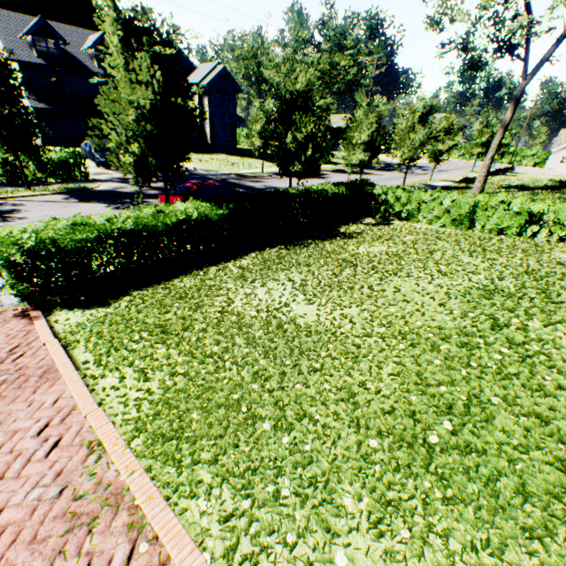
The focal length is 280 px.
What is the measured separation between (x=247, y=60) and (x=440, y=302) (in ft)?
279

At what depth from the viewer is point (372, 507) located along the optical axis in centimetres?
266

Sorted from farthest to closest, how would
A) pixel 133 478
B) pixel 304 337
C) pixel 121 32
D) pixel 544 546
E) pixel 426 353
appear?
1. pixel 121 32
2. pixel 304 337
3. pixel 426 353
4. pixel 133 478
5. pixel 544 546

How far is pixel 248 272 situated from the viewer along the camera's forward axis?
8305 mm

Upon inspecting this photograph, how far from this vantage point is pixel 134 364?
185 inches

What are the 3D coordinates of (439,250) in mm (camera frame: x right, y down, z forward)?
(5499, -1131, 9914)

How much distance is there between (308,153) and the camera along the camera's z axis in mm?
13375

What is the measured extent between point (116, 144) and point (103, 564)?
10.2 meters

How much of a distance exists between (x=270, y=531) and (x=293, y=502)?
300 millimetres

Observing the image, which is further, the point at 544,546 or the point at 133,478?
the point at 133,478

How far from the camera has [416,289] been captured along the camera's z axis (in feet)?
22.7

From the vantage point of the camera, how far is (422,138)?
76.7 feet

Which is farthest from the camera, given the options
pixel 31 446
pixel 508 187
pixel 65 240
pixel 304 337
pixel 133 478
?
pixel 508 187

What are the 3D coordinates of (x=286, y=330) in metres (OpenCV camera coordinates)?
(0.08, 0.93, 5.55)

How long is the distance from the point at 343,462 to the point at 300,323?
117 inches

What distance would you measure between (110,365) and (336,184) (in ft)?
43.6

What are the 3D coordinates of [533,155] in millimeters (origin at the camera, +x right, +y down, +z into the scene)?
(52436, -26727, 59188)

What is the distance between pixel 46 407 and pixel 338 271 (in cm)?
670

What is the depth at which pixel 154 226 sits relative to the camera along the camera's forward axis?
7.97m

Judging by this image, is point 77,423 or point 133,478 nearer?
point 133,478

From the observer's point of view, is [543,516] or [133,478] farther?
[133,478]

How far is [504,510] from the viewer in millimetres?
2391

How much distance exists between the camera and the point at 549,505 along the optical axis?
7.63ft
